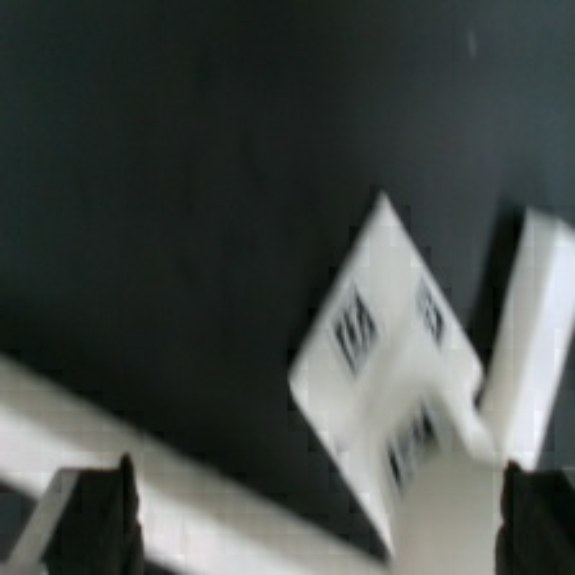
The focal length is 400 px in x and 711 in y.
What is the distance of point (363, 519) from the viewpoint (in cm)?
26.9

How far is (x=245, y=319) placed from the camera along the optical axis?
0.826 ft

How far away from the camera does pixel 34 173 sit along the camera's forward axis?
0.769 ft

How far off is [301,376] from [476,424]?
10.4 cm

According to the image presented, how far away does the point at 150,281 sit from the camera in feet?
0.806

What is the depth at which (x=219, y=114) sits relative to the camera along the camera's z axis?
236mm

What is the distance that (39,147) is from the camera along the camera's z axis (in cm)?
23.3

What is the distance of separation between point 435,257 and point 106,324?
0.662 feet

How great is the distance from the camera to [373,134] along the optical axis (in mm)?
240

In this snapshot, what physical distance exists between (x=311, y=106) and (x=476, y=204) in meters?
0.105

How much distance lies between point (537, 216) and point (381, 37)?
11.5 centimetres

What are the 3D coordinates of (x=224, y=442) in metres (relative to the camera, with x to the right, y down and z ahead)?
(-0.043, 0.058, 0.259)

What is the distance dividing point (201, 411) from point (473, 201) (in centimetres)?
18.3

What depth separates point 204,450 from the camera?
0.849ft

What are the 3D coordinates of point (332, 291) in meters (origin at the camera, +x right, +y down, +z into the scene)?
(0.025, 0.003, 0.249)

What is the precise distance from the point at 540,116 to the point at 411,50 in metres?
0.081

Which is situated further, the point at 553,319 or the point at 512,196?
the point at 512,196

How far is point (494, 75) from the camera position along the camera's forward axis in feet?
0.778

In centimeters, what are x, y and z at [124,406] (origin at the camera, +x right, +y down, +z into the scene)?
(-10.4, 4.3, 25.2)
